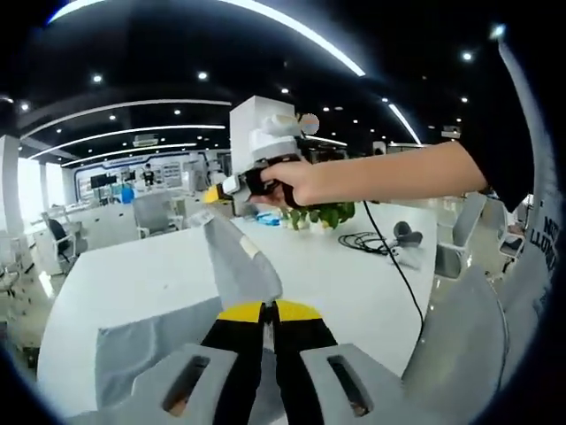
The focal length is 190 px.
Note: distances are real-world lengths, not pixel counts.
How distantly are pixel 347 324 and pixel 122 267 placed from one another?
81.6 cm

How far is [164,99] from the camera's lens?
2.808 m

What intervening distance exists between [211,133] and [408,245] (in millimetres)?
6500

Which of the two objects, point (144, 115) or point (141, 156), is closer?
point (144, 115)

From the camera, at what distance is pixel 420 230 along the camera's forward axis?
0.865 meters

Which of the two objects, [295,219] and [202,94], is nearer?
[295,219]

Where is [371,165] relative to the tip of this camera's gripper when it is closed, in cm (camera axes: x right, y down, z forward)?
(10.9, -10.7, 6.0)

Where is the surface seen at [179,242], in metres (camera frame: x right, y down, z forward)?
(-0.489, 0.135, 0.858)

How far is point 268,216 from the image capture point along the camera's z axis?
1.171m

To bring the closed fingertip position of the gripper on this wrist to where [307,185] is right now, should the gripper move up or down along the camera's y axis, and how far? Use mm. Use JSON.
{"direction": "up", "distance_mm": 87}

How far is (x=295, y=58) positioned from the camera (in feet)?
7.251

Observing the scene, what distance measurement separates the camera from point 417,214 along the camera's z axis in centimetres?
121.7

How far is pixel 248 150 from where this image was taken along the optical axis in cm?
354.0

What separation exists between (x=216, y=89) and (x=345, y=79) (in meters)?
2.528

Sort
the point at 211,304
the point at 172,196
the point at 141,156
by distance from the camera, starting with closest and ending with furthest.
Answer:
the point at 211,304, the point at 172,196, the point at 141,156

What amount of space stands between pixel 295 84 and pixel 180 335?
13.099ft

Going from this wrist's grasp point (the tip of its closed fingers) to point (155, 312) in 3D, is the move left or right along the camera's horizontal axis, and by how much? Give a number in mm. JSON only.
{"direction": "left", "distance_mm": 311}

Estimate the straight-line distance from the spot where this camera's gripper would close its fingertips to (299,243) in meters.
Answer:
0.713

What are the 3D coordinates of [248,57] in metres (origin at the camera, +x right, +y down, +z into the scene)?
(-0.441, -2.470, 2.123)

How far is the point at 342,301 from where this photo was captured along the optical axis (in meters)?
0.424

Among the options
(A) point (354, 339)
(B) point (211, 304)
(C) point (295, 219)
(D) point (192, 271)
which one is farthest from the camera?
(C) point (295, 219)

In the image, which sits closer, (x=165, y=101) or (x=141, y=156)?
(x=165, y=101)

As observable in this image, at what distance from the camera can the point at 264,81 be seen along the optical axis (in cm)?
289.2

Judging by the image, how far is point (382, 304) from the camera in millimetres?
384

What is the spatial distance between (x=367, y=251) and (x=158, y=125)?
5.742 m

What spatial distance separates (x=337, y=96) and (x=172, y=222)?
4.011 meters

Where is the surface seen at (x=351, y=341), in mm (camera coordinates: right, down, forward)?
(151, 252, 292)
